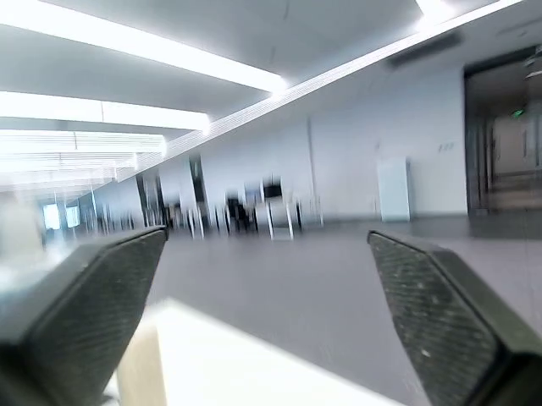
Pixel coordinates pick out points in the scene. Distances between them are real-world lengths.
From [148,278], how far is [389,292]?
0.082 m

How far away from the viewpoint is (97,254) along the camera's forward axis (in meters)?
0.065

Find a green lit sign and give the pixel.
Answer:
[516, 112]

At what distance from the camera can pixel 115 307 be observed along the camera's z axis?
7.1 centimetres

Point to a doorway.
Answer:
(505, 165)

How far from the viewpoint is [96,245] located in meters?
0.067

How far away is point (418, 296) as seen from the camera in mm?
73

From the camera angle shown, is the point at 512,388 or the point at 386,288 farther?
the point at 386,288

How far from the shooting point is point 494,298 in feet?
0.200

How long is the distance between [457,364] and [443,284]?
20 mm

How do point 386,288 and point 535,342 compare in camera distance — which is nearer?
point 535,342

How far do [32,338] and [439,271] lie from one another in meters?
0.092

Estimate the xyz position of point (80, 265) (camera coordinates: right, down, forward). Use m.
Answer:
(-0.047, 0.012, 0.063)

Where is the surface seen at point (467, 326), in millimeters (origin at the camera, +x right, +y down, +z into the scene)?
(46, 25, 60)

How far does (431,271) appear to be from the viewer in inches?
2.70

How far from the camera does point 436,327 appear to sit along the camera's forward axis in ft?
0.224

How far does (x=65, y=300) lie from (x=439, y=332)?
9.0 centimetres

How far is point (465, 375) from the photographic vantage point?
6.2 centimetres
